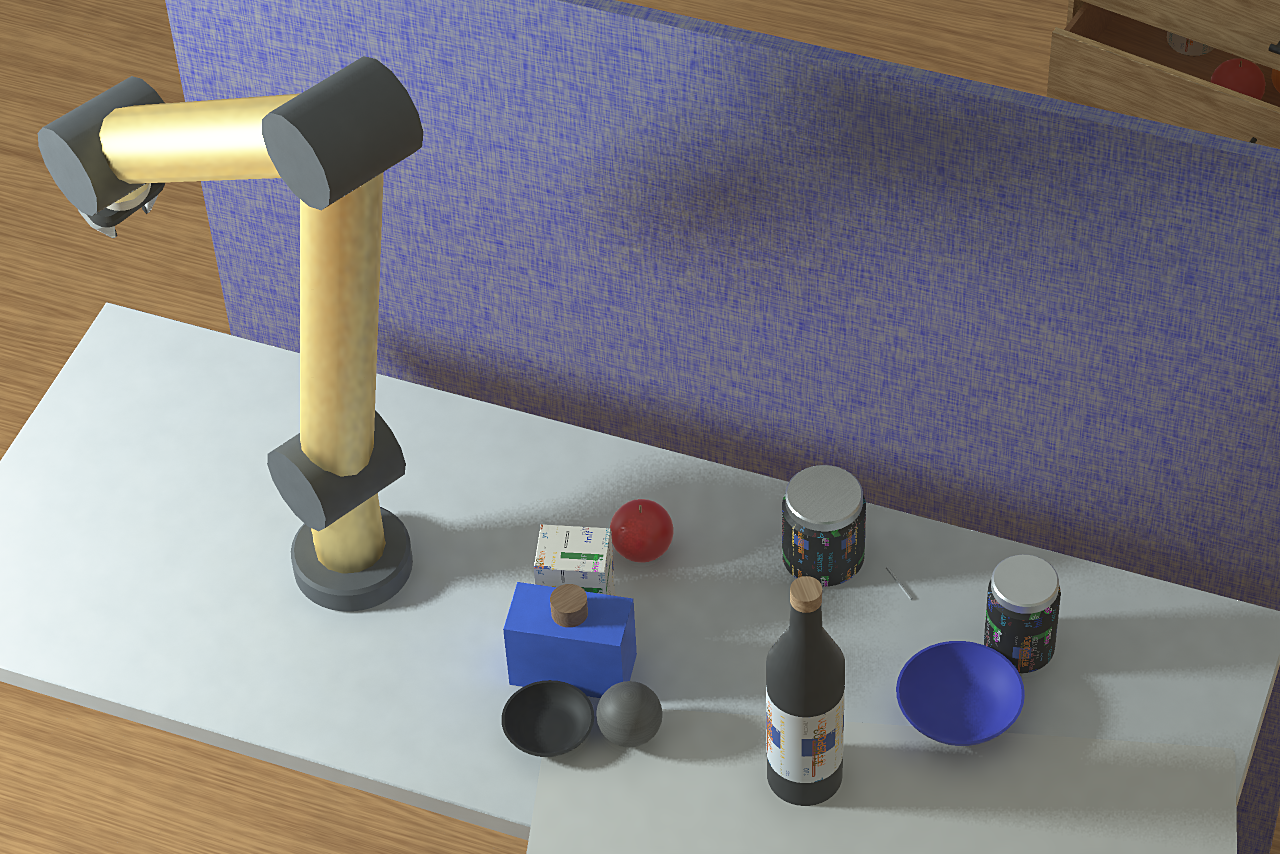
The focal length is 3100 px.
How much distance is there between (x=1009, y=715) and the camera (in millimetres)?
3131

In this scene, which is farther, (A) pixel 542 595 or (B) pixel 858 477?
(B) pixel 858 477

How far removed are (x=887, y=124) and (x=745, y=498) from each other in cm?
43.1

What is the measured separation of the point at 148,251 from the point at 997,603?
218.1cm

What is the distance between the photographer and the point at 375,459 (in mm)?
3156

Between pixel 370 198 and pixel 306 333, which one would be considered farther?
pixel 306 333

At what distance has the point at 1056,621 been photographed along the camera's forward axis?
3.150m

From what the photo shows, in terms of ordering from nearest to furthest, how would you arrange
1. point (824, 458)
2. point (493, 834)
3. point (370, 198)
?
point (370, 198), point (824, 458), point (493, 834)

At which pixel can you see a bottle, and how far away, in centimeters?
[805, 703], 296.0 centimeters

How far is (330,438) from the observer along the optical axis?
3.079 m

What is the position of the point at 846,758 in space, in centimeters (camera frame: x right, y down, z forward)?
(20.8, 33.4, 312.6)

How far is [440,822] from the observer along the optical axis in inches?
164.88

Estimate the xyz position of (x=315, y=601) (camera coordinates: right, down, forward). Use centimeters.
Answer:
(-34.3, 18.4, 327.4)

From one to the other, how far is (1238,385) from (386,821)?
4.623 ft

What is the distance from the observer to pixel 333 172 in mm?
2679

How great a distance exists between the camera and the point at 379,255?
2.874 meters

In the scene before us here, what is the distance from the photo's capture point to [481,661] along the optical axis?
10.575 feet

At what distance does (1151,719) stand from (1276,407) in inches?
17.16
